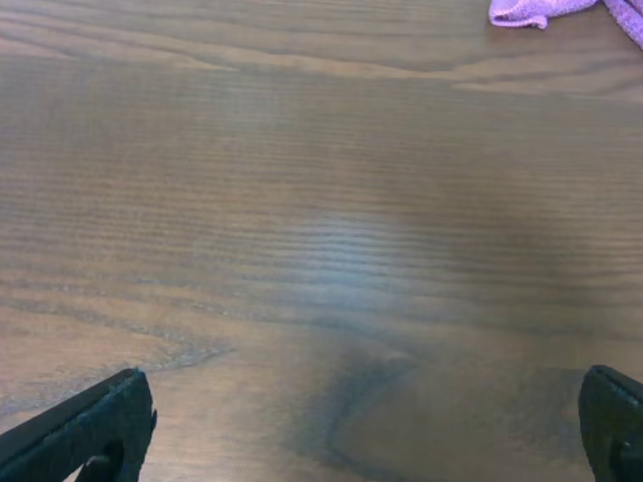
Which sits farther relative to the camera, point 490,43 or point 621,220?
point 490,43

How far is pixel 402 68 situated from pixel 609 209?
6.03 inches

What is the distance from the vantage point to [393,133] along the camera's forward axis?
257mm

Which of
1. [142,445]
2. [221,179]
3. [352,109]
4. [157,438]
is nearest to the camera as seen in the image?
[142,445]

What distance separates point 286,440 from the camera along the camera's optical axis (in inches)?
6.84

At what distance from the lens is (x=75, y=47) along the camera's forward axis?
0.29m

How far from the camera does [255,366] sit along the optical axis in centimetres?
18.9

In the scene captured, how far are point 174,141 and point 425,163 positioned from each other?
141 millimetres

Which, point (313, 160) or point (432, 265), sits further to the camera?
point (313, 160)

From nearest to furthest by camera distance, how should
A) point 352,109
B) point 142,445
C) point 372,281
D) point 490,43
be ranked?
1. point 142,445
2. point 372,281
3. point 352,109
4. point 490,43

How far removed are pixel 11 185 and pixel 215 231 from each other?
0.11 meters

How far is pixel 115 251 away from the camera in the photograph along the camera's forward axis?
0.715ft

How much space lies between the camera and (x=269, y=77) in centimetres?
28.1

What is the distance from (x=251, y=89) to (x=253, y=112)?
2.0 centimetres

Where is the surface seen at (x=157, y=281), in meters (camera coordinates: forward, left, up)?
(0.210, 0.074, -0.019)

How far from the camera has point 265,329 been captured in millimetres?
197

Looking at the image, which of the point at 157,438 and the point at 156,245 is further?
the point at 156,245

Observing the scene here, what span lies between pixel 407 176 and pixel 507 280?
0.251 ft

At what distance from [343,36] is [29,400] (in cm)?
27.0

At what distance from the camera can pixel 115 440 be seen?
0.282ft

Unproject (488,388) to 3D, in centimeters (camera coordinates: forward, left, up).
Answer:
(18.2, -7.1, -6.3)

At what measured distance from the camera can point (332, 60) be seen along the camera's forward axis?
29.0 centimetres

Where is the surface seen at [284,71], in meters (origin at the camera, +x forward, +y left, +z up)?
(0.284, 0.023, 0.108)
